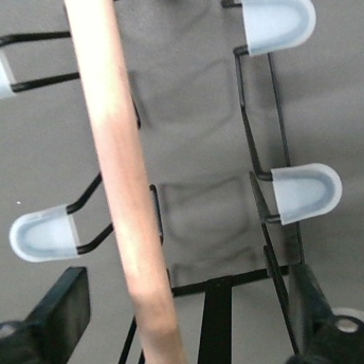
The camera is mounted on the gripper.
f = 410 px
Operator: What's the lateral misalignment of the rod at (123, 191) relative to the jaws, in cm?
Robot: 1.8 to the left
